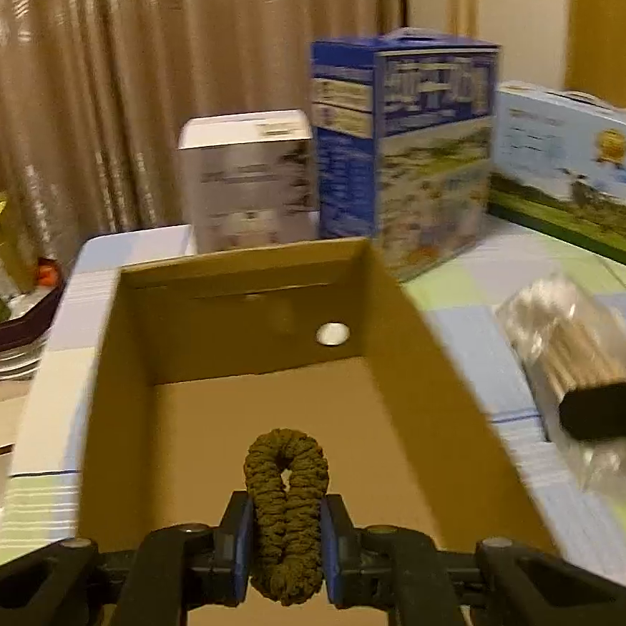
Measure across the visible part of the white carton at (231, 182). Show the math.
True size ≈ 14.4 cm
Endpoints: (180, 187), (316, 175)
Size in pixels = sqrt((316 - 180)^2 + (187 - 175)^2) = 137 px
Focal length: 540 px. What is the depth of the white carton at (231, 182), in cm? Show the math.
Depth = focal length * true size / size in pixels = 540 * 14.4 / 137 = 56.8 cm
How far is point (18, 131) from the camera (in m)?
1.34
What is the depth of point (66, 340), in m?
0.56
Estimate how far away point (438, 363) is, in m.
0.33
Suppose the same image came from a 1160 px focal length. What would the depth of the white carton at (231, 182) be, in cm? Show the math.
Depth = focal length * true size / size in pixels = 1160 * 14.4 / 137 = 121.9 cm
